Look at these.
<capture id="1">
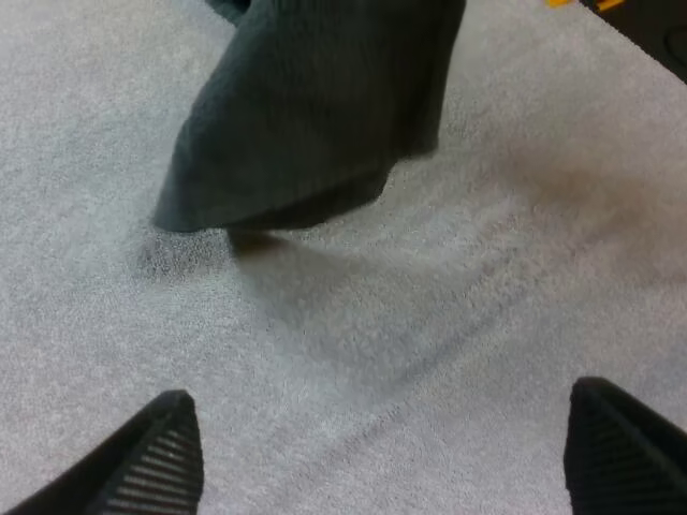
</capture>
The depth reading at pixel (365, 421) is 42.1 centimetres.
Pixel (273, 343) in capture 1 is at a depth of 43.8 centimetres.
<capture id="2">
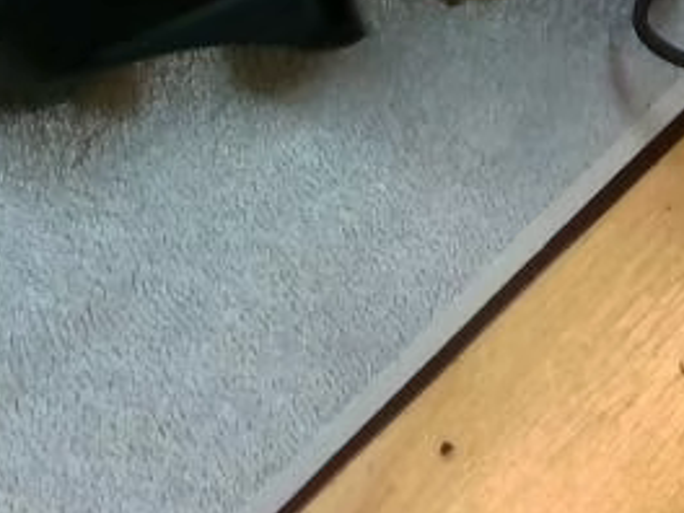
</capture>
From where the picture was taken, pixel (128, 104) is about 38.6 centimetres away.
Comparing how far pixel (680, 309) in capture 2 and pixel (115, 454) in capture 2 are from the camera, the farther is pixel (680, 309) in capture 2.
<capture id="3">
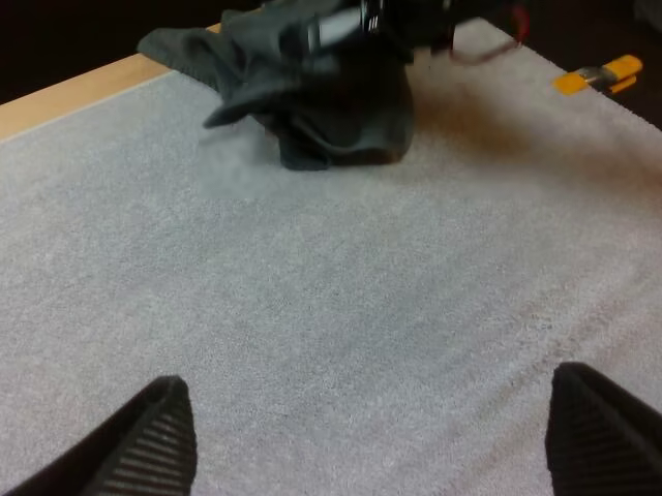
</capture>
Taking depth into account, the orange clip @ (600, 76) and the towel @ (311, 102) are 35.7 centimetres apart.
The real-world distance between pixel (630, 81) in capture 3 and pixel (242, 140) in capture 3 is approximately 44.9 centimetres.
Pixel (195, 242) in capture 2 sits 38.7 centimetres from the camera.
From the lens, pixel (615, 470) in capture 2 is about 42.7 centimetres away.
